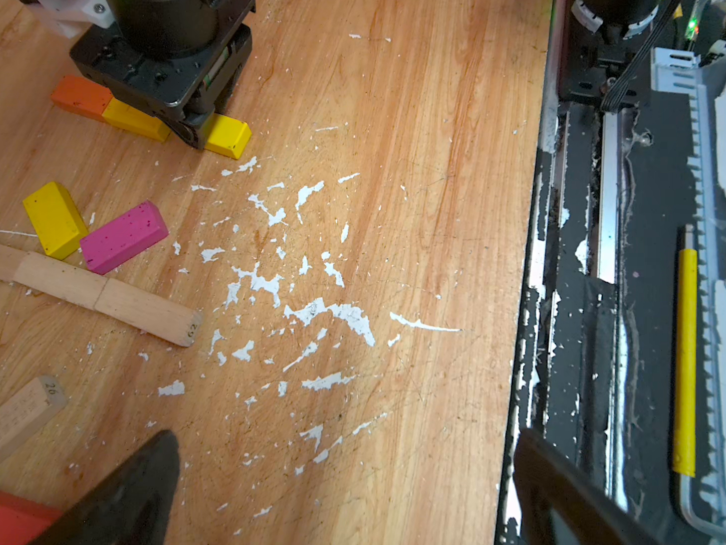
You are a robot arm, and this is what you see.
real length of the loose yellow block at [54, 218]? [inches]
That's around 2.5 in.
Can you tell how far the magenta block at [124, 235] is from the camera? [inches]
It's 10.5 in away.
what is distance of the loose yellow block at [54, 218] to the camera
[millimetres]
The loose yellow block at [54, 218] sits about 276 mm away.
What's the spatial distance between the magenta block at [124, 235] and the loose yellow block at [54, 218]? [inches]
roughly 2.6 in
